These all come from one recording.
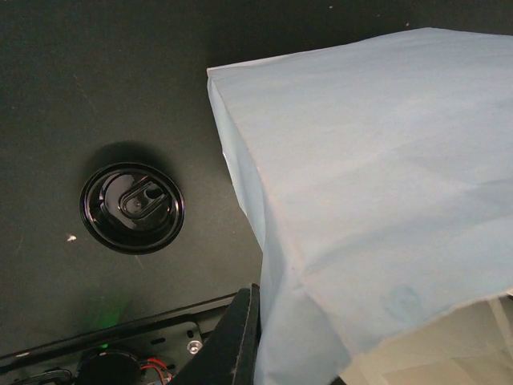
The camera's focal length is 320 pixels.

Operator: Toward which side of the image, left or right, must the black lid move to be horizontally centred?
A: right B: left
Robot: A: right
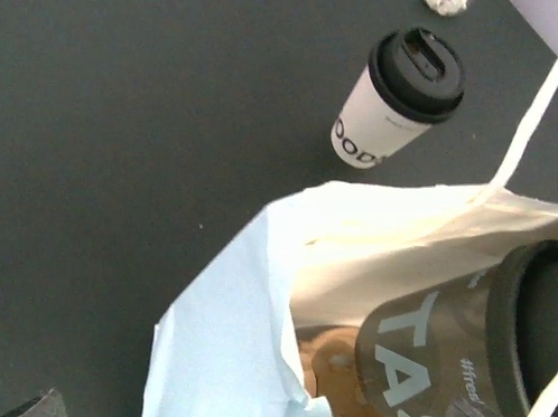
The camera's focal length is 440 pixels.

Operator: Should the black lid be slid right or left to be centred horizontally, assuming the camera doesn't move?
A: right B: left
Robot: B: left
